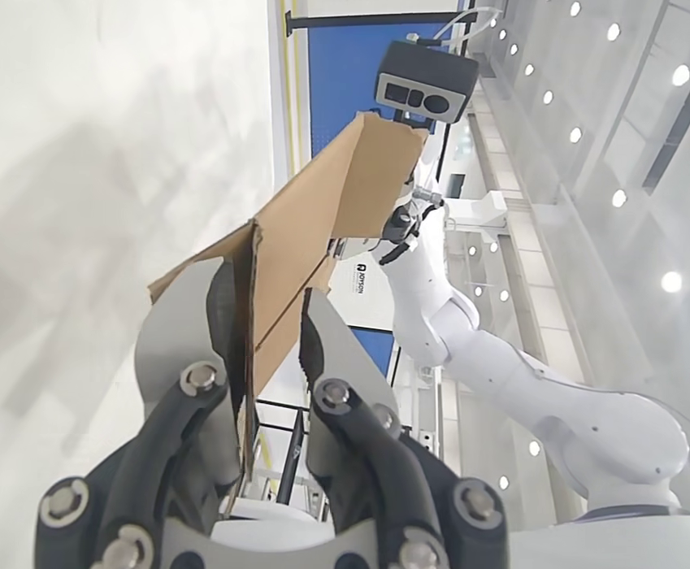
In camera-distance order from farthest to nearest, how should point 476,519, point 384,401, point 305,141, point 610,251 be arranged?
point 610,251 > point 305,141 > point 384,401 > point 476,519

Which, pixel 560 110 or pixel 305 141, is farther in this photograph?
pixel 560 110

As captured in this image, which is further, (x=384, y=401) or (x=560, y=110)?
(x=560, y=110)

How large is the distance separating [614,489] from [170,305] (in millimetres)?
571

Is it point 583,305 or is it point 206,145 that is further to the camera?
point 583,305

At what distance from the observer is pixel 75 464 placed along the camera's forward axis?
8.31 inches

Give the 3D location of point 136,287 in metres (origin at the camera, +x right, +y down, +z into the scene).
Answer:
(-0.149, 0.002, 0.261)

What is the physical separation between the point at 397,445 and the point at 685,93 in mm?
5667

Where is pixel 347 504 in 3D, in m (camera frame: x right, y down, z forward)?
(0.001, 0.045, 0.079)

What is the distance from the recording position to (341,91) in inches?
111.25

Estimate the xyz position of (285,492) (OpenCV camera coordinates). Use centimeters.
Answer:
(-33.9, 122.9, 221.5)

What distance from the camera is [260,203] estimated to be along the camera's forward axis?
0.558m

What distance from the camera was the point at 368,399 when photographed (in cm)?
9.1

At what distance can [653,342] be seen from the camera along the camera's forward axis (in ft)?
14.876

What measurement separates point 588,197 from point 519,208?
975 mm

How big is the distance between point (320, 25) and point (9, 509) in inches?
117.65

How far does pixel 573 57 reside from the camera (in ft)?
18.805

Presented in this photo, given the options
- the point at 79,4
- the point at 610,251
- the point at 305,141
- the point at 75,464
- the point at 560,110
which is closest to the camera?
the point at 79,4

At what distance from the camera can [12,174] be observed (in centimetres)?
14.8

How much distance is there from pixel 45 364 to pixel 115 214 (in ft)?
0.327

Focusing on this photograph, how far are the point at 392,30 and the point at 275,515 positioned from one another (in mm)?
2811

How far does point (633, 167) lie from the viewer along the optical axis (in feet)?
16.024

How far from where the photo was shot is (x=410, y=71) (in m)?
0.282
